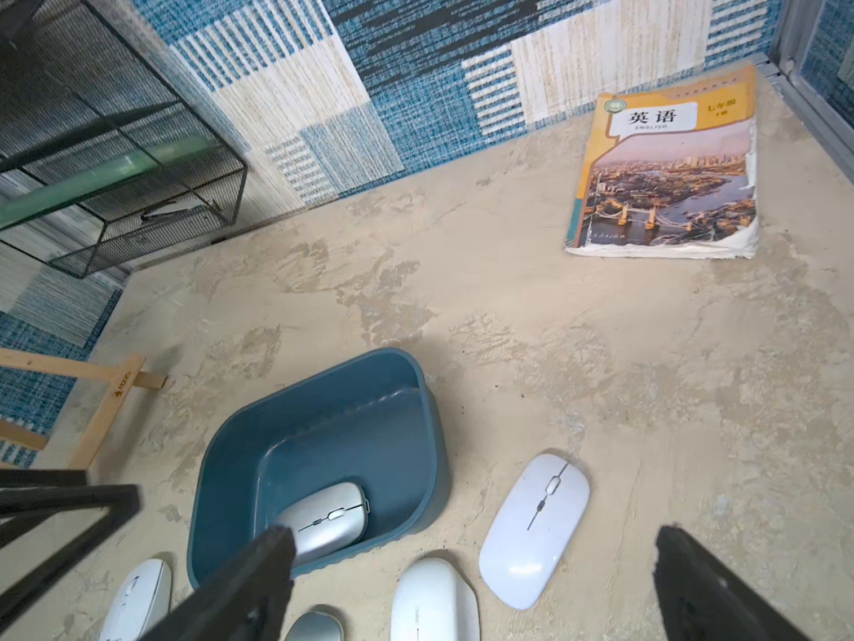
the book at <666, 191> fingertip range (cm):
45
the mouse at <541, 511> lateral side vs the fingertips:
right
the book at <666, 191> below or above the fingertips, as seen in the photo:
above
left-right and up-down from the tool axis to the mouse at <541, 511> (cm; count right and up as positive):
[5, -17]
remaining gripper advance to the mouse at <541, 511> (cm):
15
